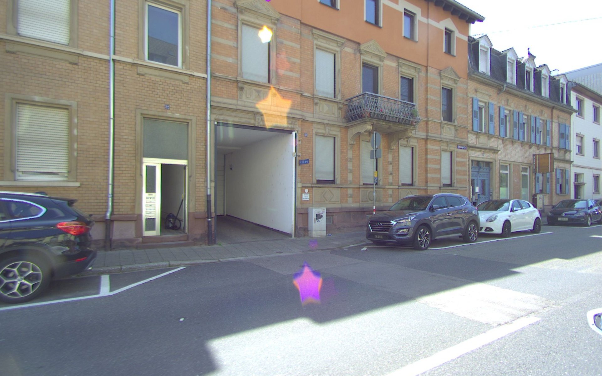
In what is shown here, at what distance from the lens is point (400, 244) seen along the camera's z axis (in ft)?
31.9

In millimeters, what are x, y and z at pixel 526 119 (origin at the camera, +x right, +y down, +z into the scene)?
(15372, -4672, 21264)

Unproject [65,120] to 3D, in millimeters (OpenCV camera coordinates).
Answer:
(-6069, -1715, 7880)

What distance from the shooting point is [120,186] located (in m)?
8.31

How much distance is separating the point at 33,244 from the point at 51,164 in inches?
165

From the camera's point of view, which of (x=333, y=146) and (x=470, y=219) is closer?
(x=470, y=219)

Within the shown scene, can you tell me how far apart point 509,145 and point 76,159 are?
2286 cm

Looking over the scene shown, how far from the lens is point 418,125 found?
50.0 ft

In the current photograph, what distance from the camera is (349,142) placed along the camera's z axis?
12653 mm

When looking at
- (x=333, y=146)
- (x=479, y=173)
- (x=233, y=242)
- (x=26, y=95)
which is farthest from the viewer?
(x=479, y=173)

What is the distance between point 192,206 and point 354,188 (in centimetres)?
667

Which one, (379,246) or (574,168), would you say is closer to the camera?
(379,246)

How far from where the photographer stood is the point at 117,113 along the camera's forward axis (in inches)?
325

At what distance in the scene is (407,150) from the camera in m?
15.0

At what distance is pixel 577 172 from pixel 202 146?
103ft

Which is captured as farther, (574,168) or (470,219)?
(574,168)

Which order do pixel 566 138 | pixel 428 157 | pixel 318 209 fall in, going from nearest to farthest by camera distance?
pixel 318 209 → pixel 428 157 → pixel 566 138

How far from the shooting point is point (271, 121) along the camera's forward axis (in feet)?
35.4

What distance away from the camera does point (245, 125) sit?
10.3 metres

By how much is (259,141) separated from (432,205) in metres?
7.56

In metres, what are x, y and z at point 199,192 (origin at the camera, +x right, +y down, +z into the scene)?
(-3.19, 0.07, 9.47)

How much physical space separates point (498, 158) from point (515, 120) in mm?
3313

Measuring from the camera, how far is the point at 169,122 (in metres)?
9.23
